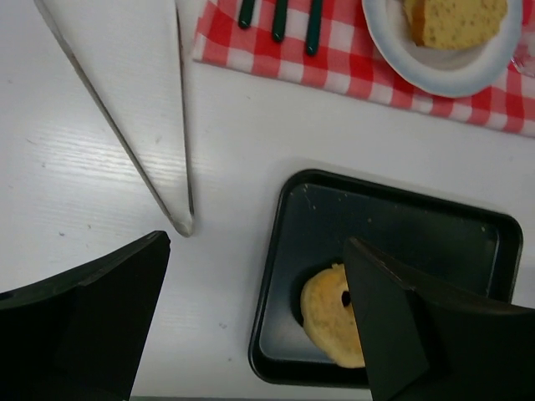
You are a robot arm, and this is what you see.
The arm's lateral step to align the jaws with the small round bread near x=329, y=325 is 7 centimeters to the right.
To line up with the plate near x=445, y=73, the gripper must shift right.
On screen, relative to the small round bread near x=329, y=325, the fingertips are higher.
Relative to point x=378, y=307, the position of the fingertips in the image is higher.
